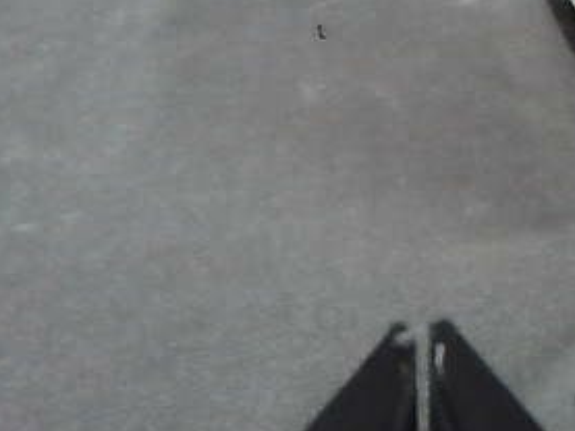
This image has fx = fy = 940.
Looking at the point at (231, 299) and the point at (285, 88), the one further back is the point at (285, 88).
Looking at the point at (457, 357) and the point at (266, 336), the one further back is the point at (266, 336).
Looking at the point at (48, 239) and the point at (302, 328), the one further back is the point at (48, 239).
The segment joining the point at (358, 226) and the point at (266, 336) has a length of 56 mm.
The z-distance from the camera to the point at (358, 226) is 336 mm.
